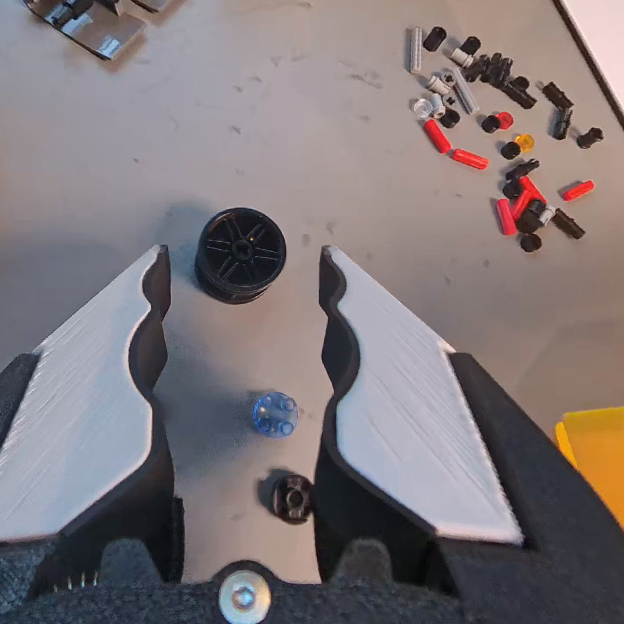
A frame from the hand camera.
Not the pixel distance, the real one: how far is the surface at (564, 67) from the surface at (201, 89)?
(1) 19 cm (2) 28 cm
(1)
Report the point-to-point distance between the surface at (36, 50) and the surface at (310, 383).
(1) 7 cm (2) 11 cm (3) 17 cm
(3)
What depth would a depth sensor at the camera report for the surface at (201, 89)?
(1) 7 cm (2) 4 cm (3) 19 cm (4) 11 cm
(3)
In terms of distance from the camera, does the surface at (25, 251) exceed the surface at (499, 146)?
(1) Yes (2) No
(2)
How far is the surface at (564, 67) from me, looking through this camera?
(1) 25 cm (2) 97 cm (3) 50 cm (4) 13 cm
(1)
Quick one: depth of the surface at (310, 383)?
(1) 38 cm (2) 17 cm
(2)
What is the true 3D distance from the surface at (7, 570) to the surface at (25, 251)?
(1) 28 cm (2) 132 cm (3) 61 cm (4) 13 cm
(4)
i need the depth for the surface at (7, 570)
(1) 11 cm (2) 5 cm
(2)
